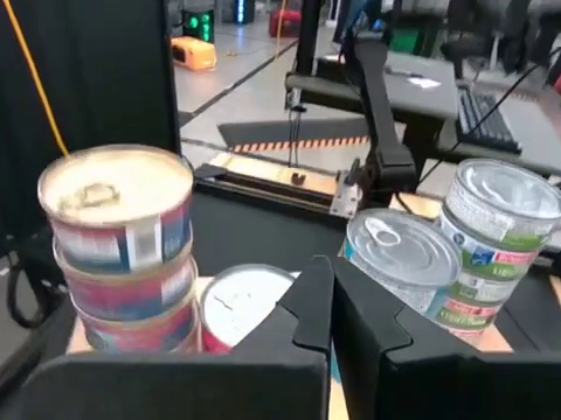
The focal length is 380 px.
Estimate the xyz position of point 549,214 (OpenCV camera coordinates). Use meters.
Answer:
(0.206, 0.003, 0.280)

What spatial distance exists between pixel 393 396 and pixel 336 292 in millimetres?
32

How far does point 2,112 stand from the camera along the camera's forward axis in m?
1.532

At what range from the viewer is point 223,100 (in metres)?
3.546

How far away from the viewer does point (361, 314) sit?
7.2 cm

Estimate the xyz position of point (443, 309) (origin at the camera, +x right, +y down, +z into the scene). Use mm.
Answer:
(146, 90, 333)

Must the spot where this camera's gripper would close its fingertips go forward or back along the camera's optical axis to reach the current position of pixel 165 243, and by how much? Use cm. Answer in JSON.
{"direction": "forward", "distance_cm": 11.6}

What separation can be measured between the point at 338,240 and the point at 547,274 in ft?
1.281

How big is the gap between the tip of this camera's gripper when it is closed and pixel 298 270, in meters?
0.525

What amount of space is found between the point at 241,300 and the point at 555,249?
0.694 meters

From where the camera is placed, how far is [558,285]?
65.4 centimetres

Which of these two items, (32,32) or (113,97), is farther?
(113,97)

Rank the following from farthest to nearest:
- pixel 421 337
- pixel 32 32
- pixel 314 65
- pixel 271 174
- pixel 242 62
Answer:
pixel 242 62 > pixel 32 32 > pixel 314 65 > pixel 271 174 > pixel 421 337

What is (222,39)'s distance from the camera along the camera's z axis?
5.160 meters

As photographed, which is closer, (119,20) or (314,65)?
(314,65)

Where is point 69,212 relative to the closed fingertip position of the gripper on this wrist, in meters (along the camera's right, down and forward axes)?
(-0.126, -0.019, 0.095)

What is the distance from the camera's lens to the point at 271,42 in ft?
16.914

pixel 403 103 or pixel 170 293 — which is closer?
pixel 170 293

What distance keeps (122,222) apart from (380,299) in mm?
163

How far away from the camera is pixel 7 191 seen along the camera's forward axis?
1645mm

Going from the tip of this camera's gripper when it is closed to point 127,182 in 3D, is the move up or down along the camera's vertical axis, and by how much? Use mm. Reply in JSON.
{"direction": "up", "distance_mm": 37}

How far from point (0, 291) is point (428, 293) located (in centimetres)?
173.7

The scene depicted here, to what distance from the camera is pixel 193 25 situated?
4.414 m

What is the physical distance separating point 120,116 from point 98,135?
131 mm

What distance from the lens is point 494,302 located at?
32.0 centimetres

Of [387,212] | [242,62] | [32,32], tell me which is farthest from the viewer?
[242,62]

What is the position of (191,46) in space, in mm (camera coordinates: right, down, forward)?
(-937, -1726, 4015)
